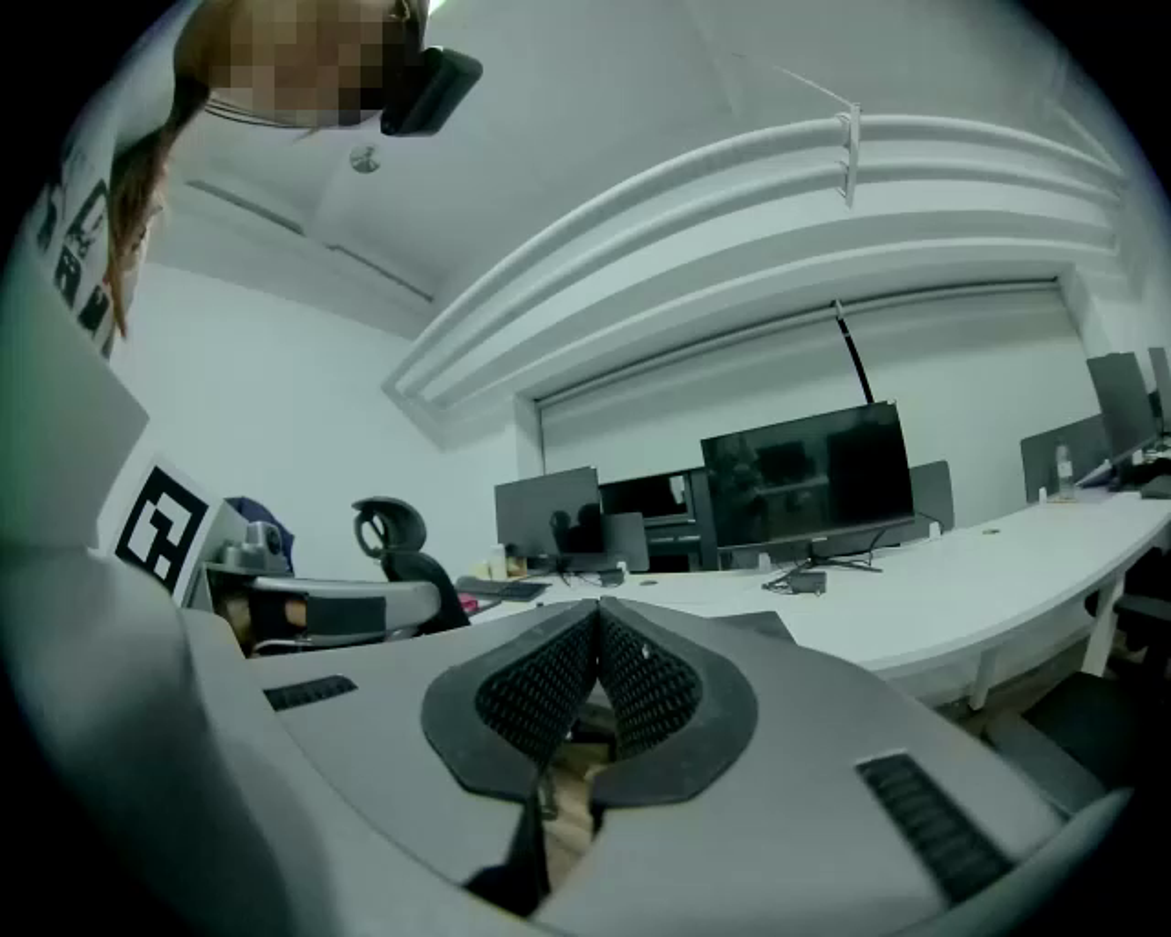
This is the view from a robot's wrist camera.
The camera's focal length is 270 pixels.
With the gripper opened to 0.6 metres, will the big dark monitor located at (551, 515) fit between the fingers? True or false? true
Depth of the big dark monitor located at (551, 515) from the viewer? That's 1.153 metres.
